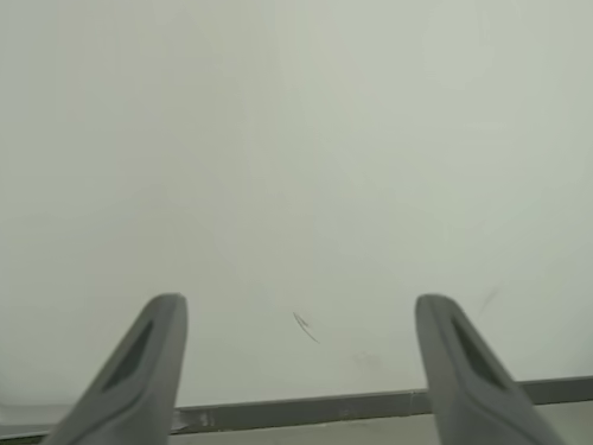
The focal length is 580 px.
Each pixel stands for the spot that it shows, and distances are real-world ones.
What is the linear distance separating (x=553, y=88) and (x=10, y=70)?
2.266 feet

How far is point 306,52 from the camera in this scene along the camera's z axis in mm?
733

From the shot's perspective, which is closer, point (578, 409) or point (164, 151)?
point (164, 151)

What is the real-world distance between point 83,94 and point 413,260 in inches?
19.58

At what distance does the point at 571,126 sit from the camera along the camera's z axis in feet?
2.538

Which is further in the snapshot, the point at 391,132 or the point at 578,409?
the point at 578,409

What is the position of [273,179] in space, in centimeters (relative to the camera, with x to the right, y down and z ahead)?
(-3.1, -5.7, 78.6)

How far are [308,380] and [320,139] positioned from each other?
1.263 feet

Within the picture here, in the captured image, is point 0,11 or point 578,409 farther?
point 578,409

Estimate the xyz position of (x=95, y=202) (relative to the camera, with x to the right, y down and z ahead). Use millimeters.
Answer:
(-271, -26, 787)

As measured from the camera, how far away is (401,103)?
0.757 m

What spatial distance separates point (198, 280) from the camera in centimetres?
83.2

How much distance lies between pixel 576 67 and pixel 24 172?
73.6cm

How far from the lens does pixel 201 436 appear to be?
0.904 meters

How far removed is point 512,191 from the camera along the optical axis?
0.803 m

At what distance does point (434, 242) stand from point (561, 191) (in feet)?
0.627

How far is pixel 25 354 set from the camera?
86.1 cm

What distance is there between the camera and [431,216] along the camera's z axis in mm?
812

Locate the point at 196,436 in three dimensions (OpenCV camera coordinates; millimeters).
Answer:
(-162, 345, 905)

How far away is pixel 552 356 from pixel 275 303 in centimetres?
46.1

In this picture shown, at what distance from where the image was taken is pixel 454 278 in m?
0.845
